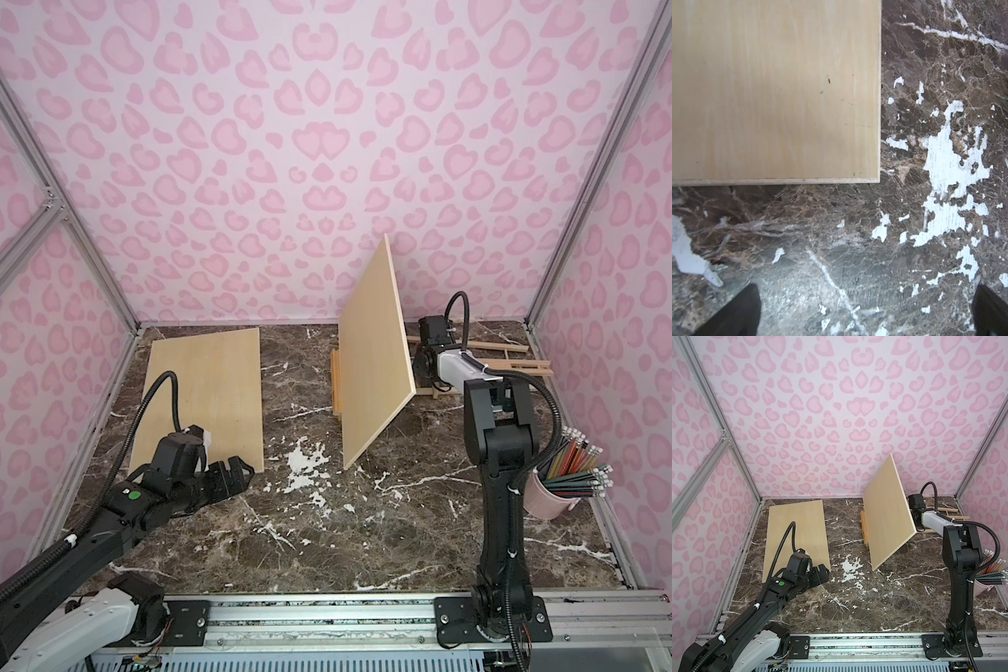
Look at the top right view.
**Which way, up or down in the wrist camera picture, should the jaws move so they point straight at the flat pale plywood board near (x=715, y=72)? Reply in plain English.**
In the camera picture, the vertical way to aim at the flat pale plywood board near (x=715, y=72) is up.

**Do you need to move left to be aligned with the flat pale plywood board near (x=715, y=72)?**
yes

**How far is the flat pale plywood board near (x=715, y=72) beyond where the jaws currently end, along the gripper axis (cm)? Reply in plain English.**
Along the gripper's pointing direction, the flat pale plywood board near (x=715, y=72) lies ahead of the fingertips by 7.6 cm.

